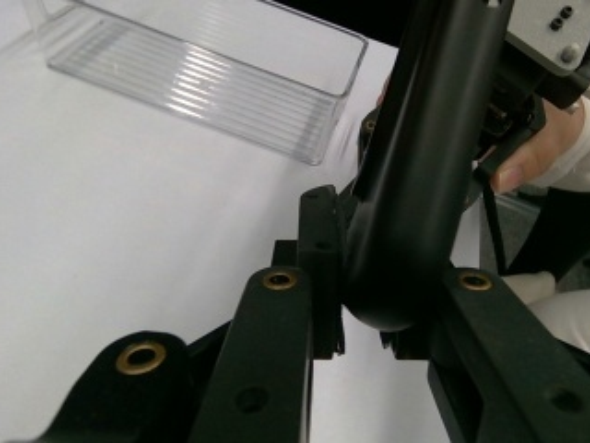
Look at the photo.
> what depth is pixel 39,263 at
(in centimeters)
Roughly 25.6 centimeters.
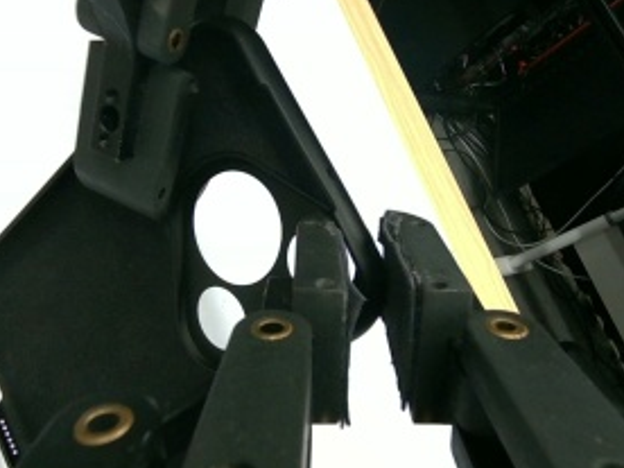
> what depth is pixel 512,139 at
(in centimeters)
Roughly 181.9 centimeters.
